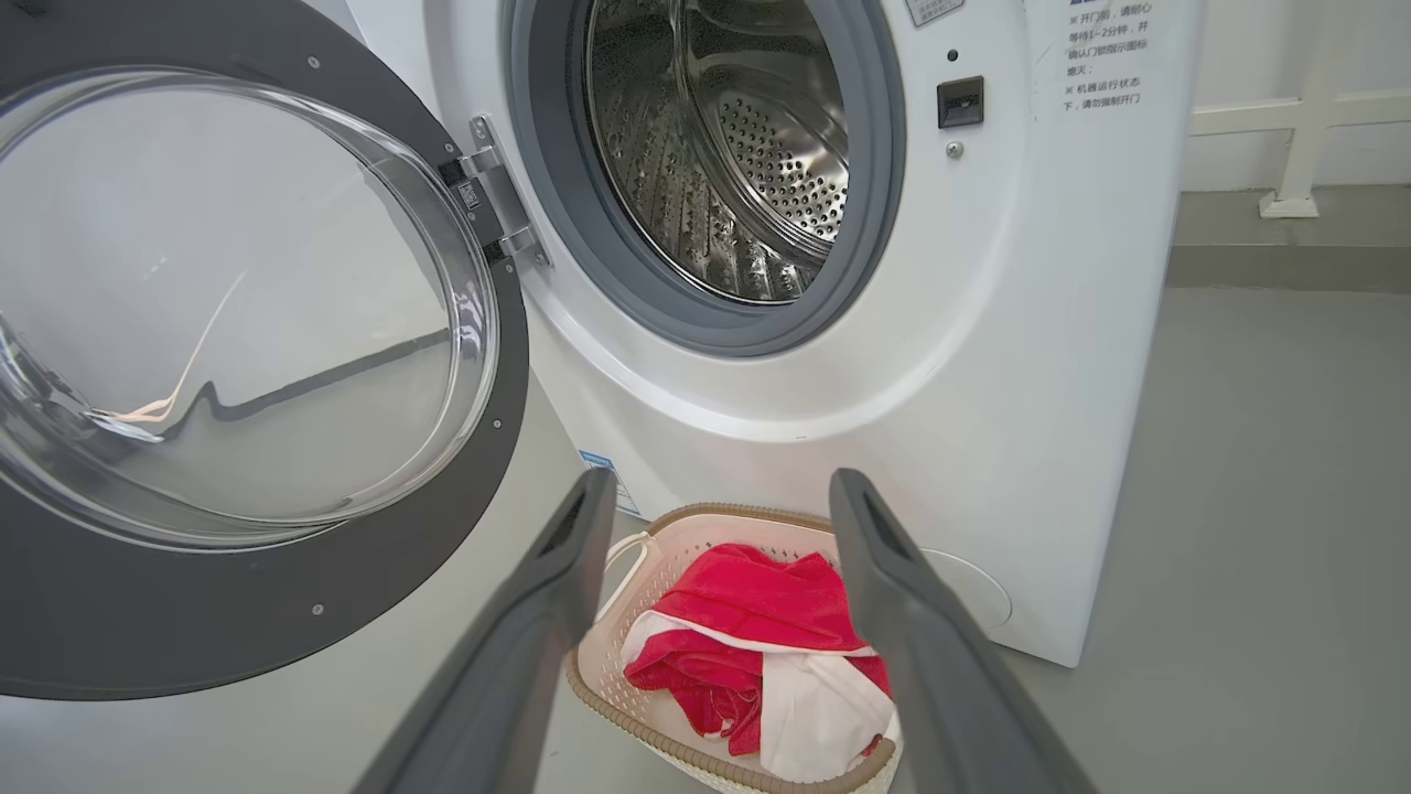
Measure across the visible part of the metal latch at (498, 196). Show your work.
Actual size: about 5.2 cm
Edge pixels: (466, 211), (517, 188)
Size in pixels = sqrt((517 - 466)^2 + (211 - 188)^2) = 56 px
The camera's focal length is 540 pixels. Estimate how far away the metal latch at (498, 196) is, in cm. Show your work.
Depth = focal length * actual size / size in pixels = 540 * 5.2 / 56 = 50.1 cm
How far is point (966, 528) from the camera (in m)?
0.419
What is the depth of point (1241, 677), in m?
0.417
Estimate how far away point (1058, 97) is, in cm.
23.4
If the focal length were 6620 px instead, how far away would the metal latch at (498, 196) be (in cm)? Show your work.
Depth = focal length * actual size / size in pixels = 6620 * 5.2 / 56 = 614.7 cm
